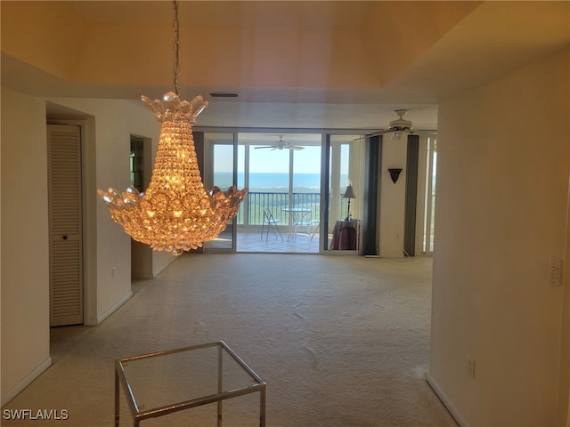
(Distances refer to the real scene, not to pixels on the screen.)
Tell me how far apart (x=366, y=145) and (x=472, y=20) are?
19.7ft

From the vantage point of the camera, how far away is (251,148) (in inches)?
379

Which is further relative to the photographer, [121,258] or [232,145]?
[232,145]

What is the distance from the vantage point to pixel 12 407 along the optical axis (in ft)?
8.14

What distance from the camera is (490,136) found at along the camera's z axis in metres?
2.12

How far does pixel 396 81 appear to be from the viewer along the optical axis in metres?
2.16

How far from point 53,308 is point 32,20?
2797mm

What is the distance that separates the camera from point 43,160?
2.88m

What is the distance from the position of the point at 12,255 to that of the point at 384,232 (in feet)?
19.1

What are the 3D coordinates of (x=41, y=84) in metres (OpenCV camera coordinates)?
(-1.44, -0.77, 2.36)

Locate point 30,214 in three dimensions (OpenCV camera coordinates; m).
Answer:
(-1.75, 0.01, 2.73)

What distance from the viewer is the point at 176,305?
4465 millimetres

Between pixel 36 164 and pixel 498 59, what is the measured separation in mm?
2887

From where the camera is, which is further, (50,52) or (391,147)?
(391,147)

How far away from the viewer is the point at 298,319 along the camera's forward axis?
13.5 ft

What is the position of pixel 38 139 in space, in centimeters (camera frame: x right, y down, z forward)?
(-174, -53, 281)

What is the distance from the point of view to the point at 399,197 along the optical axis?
715 centimetres

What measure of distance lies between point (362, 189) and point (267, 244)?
7.67 ft

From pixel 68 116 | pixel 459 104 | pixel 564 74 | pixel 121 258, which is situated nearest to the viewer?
pixel 564 74

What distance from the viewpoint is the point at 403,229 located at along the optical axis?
283 inches

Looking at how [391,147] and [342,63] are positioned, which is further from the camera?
[391,147]

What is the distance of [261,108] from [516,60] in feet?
11.4

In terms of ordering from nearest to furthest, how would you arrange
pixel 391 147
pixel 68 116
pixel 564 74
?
1. pixel 564 74
2. pixel 68 116
3. pixel 391 147
